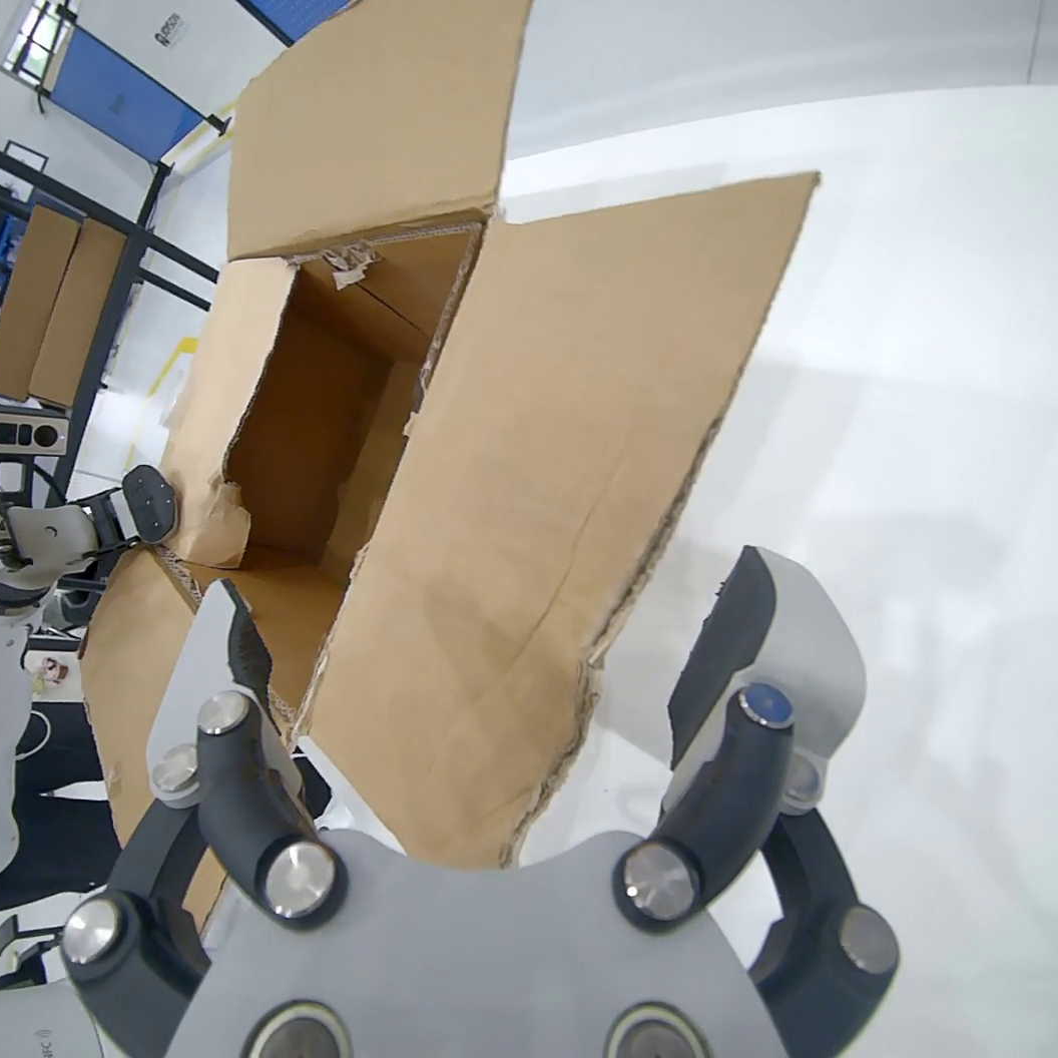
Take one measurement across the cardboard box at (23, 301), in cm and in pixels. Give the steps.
Real size ≈ 7.1 cm
Endpoints: (6, 296), (52, 310)
Apparent size = √((52 − 6)² + (310 − 296)²) = 48 px
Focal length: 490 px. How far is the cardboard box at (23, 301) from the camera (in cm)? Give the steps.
Distance from the camera = focal length × real size / apparent size = 490 × 7.1 / 48 = 72.5 cm
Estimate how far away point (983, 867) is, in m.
0.18
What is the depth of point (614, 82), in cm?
120.8
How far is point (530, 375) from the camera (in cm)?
16.3
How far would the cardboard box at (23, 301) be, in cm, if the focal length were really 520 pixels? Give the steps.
Distance from the camera = focal length × real size / apparent size = 520 × 7.1 / 48 = 76.9 cm
